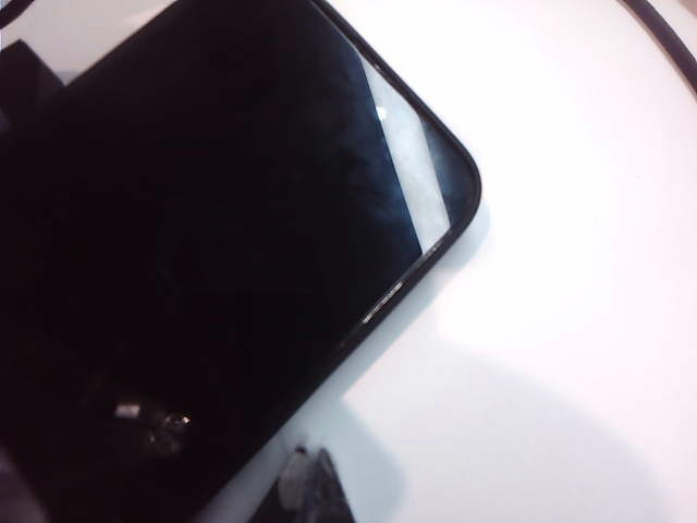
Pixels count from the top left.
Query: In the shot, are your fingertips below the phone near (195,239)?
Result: yes
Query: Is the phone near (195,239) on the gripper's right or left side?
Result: left
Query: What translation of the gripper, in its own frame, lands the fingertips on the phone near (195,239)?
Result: left by 3.1 centimetres; up by 2.3 centimetres; forward by 4.3 centimetres
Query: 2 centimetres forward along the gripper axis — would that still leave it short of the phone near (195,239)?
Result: yes
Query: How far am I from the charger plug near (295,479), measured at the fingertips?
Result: 1.0 centimetres
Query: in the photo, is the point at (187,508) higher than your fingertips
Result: no
